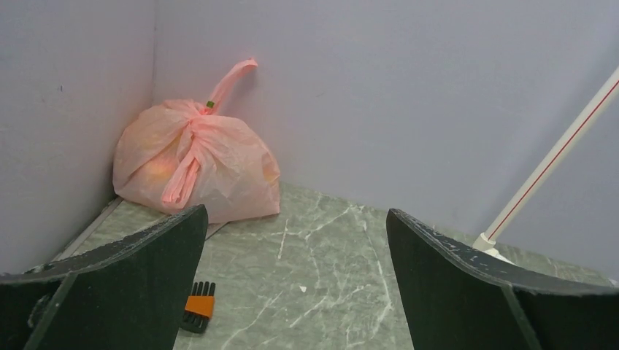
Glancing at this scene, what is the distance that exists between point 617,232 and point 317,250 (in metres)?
0.728

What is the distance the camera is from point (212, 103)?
1.825 feet

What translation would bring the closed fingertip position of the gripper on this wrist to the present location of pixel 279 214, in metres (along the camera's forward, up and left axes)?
(0.467, -0.055, 0.051)

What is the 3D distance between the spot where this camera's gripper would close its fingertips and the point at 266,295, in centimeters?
35.0

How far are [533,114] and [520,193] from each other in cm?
15.5

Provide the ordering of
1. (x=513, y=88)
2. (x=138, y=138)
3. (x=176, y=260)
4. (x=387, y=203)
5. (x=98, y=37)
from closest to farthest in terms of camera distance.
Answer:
(x=176, y=260) < (x=98, y=37) < (x=138, y=138) < (x=513, y=88) < (x=387, y=203)

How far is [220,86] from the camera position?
56.1 centimetres

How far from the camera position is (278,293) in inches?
18.38

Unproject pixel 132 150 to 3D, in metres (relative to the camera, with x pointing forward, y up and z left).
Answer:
(0.519, 0.044, 0.292)

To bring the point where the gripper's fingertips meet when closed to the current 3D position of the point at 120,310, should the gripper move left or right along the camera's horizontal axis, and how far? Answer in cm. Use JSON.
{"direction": "left", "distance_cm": 4.4}

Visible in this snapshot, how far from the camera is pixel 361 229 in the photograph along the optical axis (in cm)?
65.3

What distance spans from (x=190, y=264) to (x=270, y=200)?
17.06 inches

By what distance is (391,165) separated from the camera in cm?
67.7

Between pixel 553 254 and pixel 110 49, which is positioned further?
pixel 553 254

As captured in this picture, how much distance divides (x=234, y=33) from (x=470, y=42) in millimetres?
413

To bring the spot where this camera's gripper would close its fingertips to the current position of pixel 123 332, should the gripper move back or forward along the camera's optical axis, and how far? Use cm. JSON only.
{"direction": "back", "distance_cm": 6.5}

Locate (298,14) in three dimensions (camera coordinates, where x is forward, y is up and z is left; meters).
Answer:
(0.535, 0.278, 0.018)

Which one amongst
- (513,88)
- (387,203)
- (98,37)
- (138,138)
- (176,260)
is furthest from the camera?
(387,203)

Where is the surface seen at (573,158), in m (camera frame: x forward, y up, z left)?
(0.645, 0.038, -0.548)

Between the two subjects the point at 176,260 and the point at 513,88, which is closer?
the point at 176,260

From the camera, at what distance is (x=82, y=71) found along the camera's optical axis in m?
0.401

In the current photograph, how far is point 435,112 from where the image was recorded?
2.001ft

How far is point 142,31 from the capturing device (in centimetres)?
51.8

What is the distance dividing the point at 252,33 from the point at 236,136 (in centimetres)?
18.9

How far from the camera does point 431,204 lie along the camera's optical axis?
2.368 feet

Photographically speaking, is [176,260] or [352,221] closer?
[176,260]

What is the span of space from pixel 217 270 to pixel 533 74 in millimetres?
639
